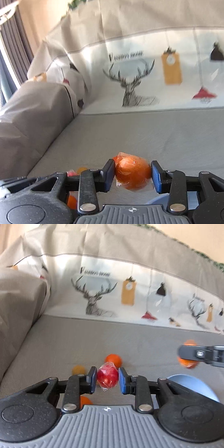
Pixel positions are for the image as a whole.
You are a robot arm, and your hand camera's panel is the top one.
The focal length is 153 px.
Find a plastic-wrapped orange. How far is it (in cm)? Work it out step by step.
Pixel: (133, 172)
Endpoints: (131, 154), (134, 190)
Size in pixels = √((134 - 131)² + (190 - 154)²) = 36 px
Actual size ≈ 3.1 cm
Distance = focal length × actual size / size in pixels = 153 × 3.1 / 36 = 13.2 cm
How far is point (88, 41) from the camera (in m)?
0.486
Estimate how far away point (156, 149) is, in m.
0.331
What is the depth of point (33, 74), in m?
0.549
